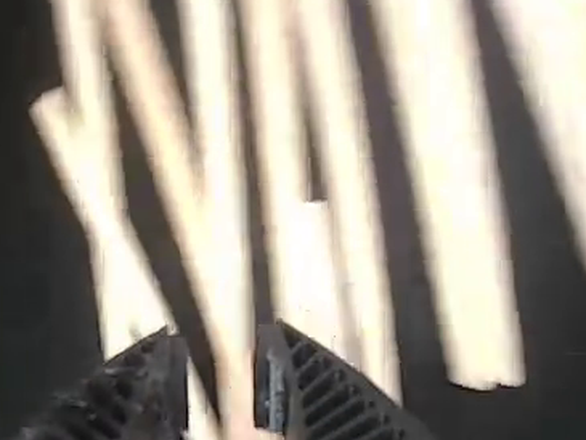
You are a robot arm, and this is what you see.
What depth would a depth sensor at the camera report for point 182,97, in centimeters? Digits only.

15.0

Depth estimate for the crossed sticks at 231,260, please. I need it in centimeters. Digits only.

15.8

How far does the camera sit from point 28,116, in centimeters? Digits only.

14.6

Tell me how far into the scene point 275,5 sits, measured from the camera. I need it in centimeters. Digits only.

15.0

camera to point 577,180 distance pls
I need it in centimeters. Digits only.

16.5

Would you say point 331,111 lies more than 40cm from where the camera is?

no

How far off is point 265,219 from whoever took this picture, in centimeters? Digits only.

15.7

